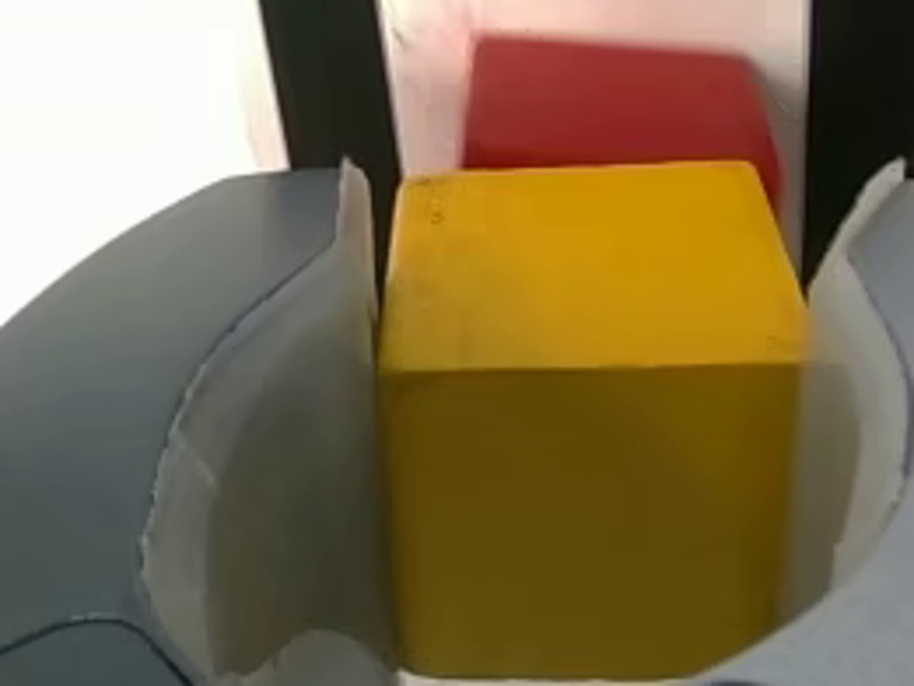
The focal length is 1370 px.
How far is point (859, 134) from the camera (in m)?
0.20
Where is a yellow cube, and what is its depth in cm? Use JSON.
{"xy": [597, 334], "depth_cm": 11.8}
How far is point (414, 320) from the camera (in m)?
0.12
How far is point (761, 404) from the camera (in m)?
0.11
